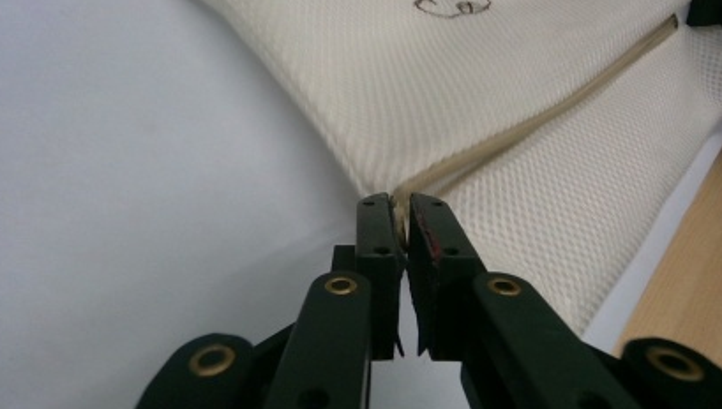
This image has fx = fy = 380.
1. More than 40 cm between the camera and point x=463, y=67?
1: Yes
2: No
2
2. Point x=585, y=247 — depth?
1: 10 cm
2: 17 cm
2
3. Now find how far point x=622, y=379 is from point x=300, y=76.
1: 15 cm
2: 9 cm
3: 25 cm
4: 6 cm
1
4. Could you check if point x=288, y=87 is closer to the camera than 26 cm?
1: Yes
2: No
1
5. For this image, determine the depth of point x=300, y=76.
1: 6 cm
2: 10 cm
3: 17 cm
3
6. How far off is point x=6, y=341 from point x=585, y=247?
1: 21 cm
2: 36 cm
1
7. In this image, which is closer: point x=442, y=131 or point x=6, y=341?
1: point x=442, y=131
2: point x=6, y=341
2
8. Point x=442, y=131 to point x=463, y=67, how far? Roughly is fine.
5 cm
